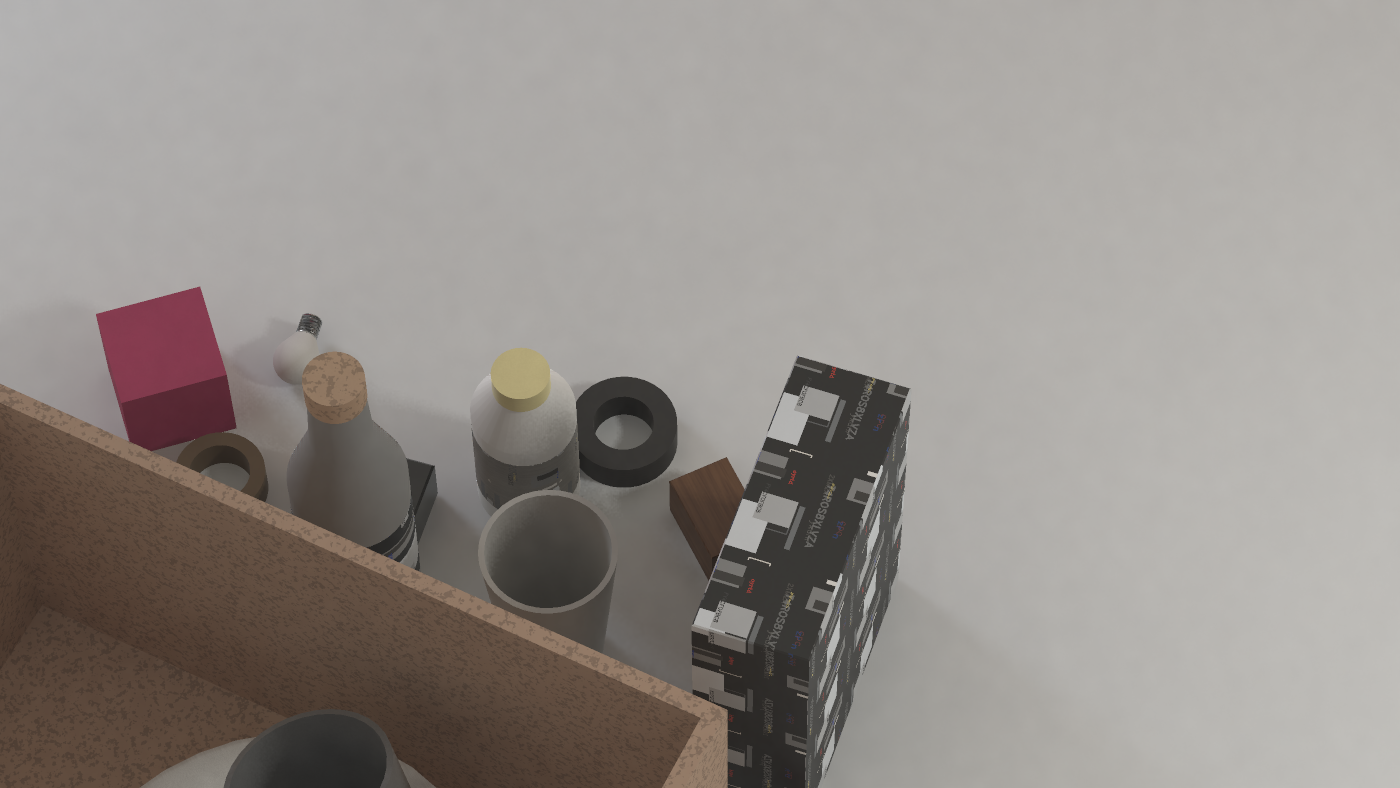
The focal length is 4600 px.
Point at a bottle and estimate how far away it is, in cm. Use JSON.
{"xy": [523, 430], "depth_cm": 232.3}
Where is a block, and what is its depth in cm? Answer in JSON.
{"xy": [167, 370], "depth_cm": 238.4}
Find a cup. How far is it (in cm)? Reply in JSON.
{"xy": [552, 563], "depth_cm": 233.3}
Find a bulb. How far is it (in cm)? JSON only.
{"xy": [298, 350], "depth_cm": 242.6}
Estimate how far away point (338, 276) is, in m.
2.478
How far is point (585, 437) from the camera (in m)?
2.406
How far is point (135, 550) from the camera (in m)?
2.256
